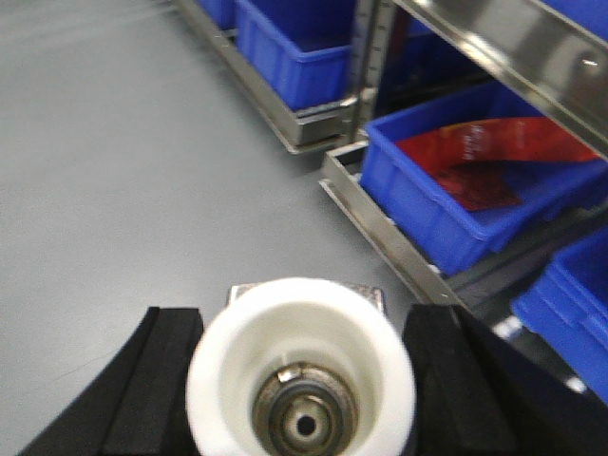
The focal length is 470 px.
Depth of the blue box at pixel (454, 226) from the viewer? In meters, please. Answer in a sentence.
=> In this image, the depth of the blue box at pixel (454, 226) is roughly 0.96 metres.
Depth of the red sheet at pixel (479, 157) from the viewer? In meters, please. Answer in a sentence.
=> In this image, the depth of the red sheet at pixel (479, 157) is roughly 1.19 metres.
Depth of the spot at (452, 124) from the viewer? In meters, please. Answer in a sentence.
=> In this image, the depth of the spot at (452, 124) is roughly 1.24 metres.
